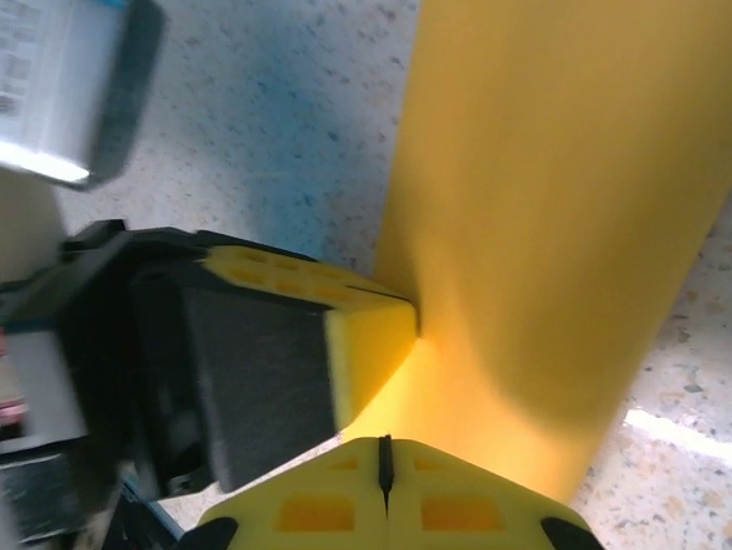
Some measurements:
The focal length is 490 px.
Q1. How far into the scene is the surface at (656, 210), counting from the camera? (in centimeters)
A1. I'd say 10.0 centimeters.

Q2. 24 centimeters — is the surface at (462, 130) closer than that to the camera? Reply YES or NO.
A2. YES

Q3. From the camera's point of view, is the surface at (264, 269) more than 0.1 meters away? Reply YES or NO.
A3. YES

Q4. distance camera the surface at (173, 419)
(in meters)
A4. Depth: 0.124 meters.

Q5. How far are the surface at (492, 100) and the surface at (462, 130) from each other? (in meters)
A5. About 0.011 meters, straight-line.

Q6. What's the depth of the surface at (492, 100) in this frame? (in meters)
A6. 0.120 meters.

